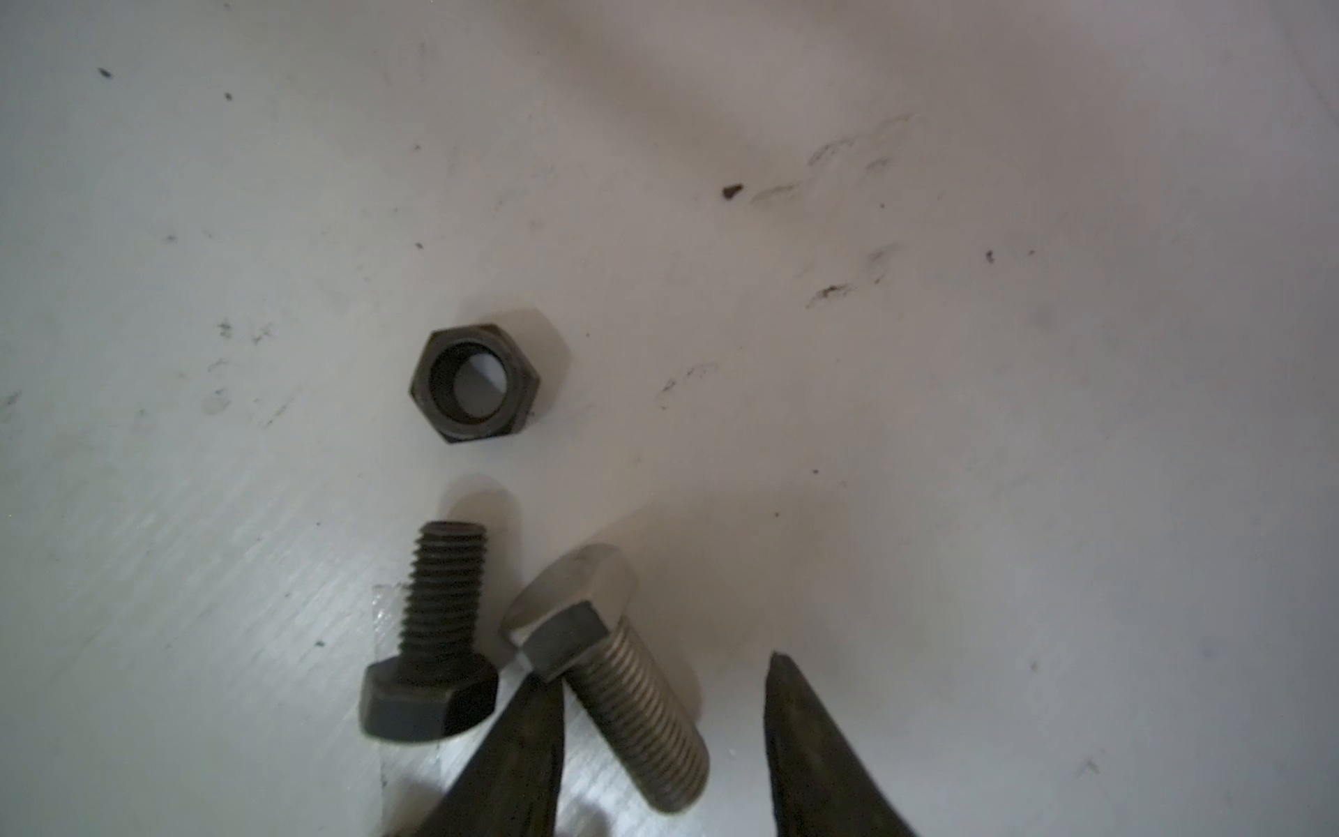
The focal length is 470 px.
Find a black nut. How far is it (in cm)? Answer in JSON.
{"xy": [467, 341], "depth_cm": 8.8}
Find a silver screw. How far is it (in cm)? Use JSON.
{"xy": [565, 623], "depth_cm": 8.4}
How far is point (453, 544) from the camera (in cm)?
8.9
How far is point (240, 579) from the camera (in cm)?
9.4
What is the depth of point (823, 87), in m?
0.108
